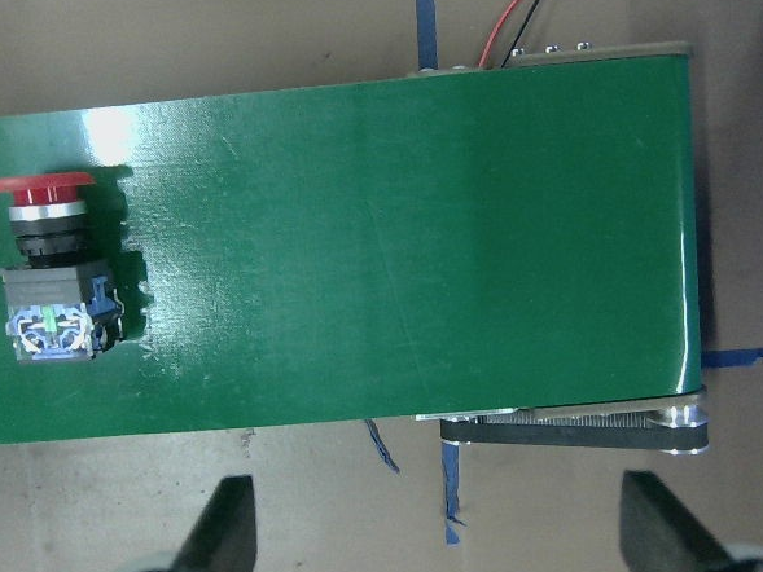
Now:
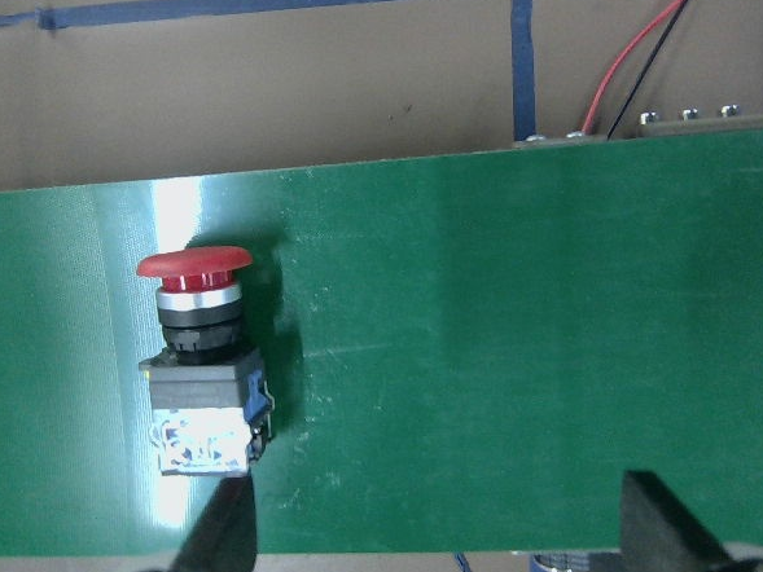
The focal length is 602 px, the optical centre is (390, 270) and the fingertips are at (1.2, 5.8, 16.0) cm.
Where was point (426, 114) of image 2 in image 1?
[343, 60]
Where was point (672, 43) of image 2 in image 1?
out of view
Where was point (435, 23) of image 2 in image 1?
out of view
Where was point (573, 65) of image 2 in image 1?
[469, 16]
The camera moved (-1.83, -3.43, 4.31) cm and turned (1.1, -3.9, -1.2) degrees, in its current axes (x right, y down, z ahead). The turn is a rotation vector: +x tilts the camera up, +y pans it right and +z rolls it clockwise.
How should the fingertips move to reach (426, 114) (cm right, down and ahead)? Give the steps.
Same point in image 1: (343, 60)
Lens distortion: small
With the camera's turn undone = (343, 60) rotated by (-1.1, 3.9, 1.2) degrees = (388, 73)
Parallax in y = 73 − 114 = -41 px
Pixels from centre = 73 − 270 = -197 px
Depth = (focal length × move down − pixels from centre × move ahead) ÷ parallax = (602 × (-3.43) − (-197) × 4.31) ÷ (-41) = (-2064.86 − (-849.07)) ÷ (-41) = -1215.79 ÷ (-41) = 29.7 cm
Right of the camera = (x − centre x) × depth ÷ focal length = (426 − 390) × 29.7 ÷ 602 = 1.8 cm
Down from the camera = (y − centre y) × depth ÷ focal length = (114 − 270) × 29.7 ÷ 602 = -7.7 cm
Offset = (right, down, depth) − fingertips = (1.8, -7.7, 29.7) − (1.2, 5.8, 16.0) = (0.6, -13.5, 13.7) cm
Is that point where the fingertips would close? no
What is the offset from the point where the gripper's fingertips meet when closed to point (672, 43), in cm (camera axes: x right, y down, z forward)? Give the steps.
Same point in image 1: out of view, so can't triangulate
Depth by eye ≈ 27.8 cm
Right of the camera = (x − centre x) × depth ÷ focal length = (672 − 390) × 27.8 ÷ 602 = 13.0 cm
Down from the camera = (y − centre y) × depth ÷ focal length = (43 − 270) × 27.8 ÷ 602 = -10.5 cm
Offset = (right, down, depth) − fingertips = (13.0, -10.5, 27.8) − (1.2, 5.8, 16.0) = (11.8, -16.3, 11.8) cm
Is that point where the fingertips would close? no
